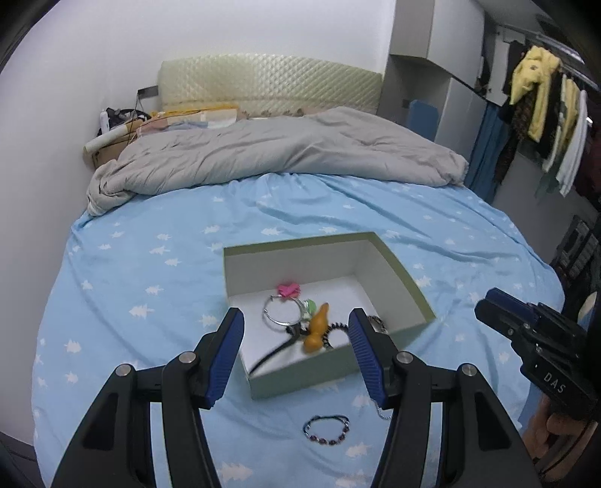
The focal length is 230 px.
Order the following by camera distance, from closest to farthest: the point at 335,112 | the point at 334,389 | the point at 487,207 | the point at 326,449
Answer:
the point at 326,449 → the point at 334,389 → the point at 487,207 → the point at 335,112

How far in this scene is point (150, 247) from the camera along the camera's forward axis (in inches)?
16.93

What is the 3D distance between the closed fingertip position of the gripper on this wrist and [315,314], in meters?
0.224

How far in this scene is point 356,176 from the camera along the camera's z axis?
0.769m

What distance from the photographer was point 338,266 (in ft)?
1.317

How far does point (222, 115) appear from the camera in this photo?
116.5 centimetres

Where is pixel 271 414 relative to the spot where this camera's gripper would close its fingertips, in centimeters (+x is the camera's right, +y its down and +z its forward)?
(-3.0, 17.1, 10.9)

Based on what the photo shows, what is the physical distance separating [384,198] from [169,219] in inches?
24.58

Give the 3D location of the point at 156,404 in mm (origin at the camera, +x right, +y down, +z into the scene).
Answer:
(-185, 203, 218)

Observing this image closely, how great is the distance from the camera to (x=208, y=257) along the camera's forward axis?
42.9 cm

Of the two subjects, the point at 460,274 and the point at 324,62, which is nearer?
the point at 460,274

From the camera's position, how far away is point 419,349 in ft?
1.046

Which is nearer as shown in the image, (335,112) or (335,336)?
(335,336)

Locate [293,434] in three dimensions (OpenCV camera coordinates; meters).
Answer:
(-0.003, 0.227, 0.223)

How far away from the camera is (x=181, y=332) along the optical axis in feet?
1.013

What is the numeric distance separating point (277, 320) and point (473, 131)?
257.2cm

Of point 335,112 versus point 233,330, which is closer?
point 233,330

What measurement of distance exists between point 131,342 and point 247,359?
0.618ft

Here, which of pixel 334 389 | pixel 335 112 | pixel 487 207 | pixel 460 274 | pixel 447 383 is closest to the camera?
pixel 447 383

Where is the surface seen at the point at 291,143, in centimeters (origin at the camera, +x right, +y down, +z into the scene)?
(-1.3, -35.5, 69.9)

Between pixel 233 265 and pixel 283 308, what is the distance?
0.107 metres

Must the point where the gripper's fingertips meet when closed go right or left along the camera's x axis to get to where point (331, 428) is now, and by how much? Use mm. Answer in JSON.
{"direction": "right", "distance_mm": 46}

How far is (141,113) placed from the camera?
1.182 meters

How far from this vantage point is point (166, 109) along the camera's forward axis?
122.9 centimetres

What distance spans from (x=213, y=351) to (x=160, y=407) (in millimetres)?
261

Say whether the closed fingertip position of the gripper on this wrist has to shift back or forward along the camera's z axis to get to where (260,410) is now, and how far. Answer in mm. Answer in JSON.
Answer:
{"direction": "forward", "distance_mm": 112}

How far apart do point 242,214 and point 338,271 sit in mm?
269
